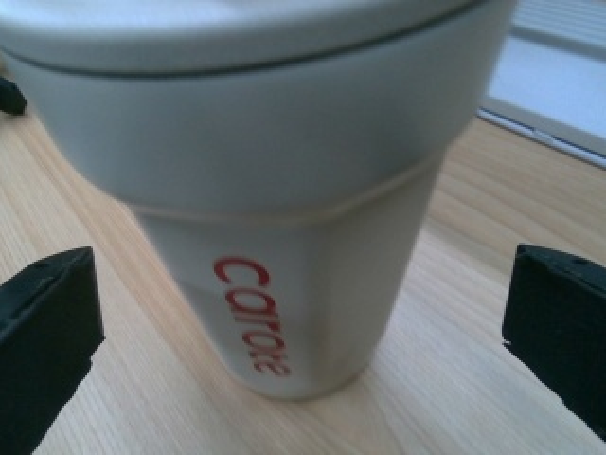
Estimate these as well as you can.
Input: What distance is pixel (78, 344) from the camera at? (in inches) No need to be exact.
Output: 3 in
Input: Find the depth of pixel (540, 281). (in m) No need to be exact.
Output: 0.08 m
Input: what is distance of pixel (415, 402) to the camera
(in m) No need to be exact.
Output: 0.15 m
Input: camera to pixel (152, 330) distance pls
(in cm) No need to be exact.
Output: 17 cm
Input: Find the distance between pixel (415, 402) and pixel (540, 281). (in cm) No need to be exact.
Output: 9 cm
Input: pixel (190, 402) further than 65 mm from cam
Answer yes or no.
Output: Yes
